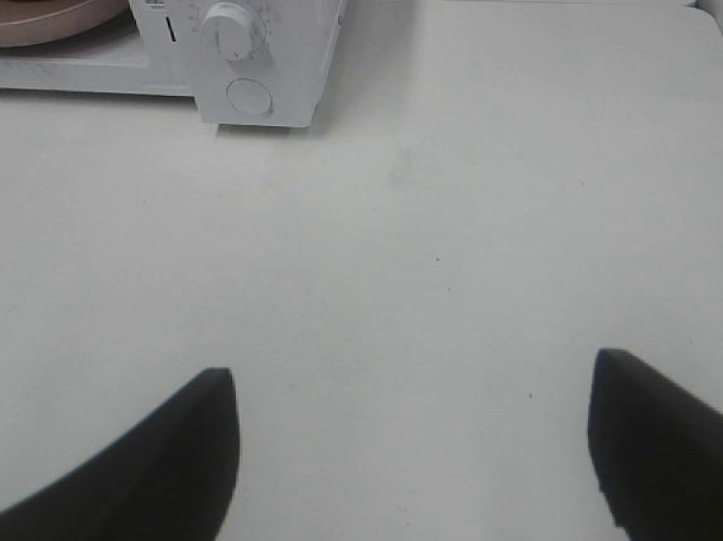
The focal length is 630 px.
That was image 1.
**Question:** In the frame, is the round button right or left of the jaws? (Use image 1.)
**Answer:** left

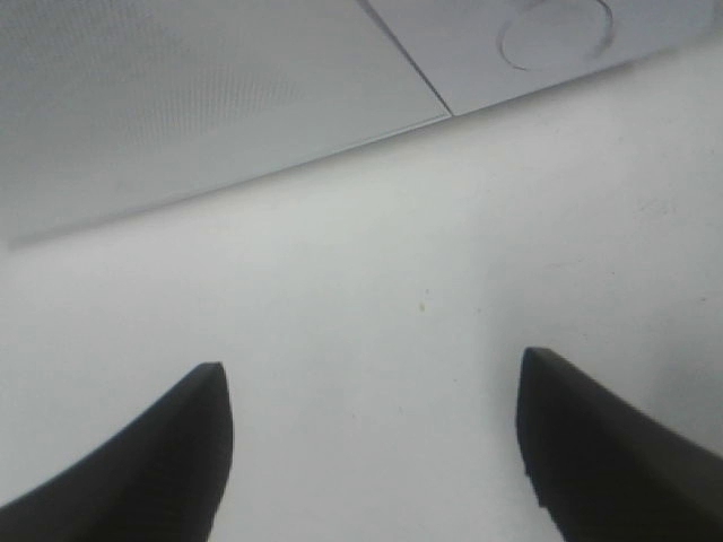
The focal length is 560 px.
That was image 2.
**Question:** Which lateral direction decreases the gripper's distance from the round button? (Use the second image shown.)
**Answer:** right

